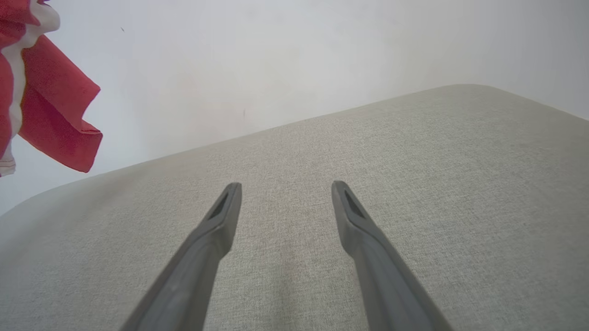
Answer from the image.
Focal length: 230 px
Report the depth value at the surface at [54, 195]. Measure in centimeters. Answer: Depth: 42.7 cm.
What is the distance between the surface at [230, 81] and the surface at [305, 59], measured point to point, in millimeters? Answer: Best guess: 185 mm.
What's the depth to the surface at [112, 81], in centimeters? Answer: It's 52.3 cm away.
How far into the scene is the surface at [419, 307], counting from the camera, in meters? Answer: Around 0.054 m.
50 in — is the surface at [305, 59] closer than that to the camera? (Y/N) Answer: Y
